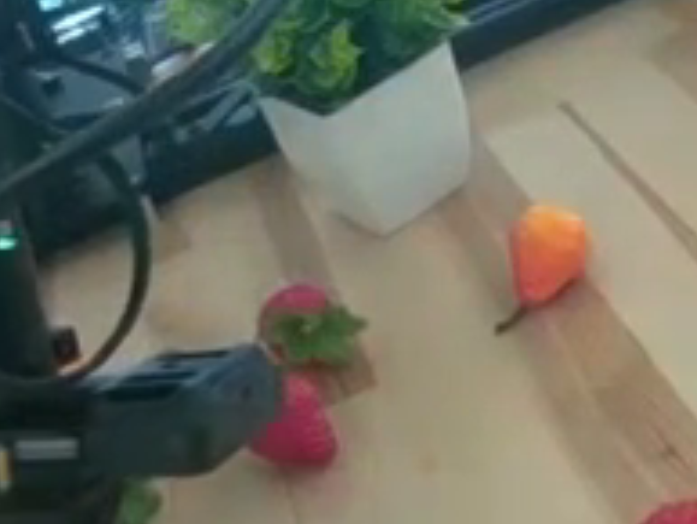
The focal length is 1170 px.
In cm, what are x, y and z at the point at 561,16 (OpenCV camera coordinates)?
(11.1, -12.6, 62.3)

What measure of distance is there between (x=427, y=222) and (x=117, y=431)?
25.9 cm

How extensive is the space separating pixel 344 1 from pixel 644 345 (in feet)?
0.562

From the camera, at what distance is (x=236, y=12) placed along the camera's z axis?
463mm

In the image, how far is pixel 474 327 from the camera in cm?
44.5

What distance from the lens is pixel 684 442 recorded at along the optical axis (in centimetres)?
36.0

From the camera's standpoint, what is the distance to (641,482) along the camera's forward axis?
13.92 inches

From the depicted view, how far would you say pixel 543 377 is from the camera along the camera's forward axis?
0.409m

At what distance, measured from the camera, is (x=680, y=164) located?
483 mm

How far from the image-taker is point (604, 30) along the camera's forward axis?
60.2cm

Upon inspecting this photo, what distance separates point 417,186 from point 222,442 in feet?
0.802

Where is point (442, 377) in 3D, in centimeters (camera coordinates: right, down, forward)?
(3.5, 4.3, 42.8)

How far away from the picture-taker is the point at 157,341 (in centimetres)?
51.7

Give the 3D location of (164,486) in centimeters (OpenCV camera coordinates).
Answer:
(-6.8, 8.4, 43.3)

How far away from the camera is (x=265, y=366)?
1.034 ft

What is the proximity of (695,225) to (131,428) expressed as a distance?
10.01 inches
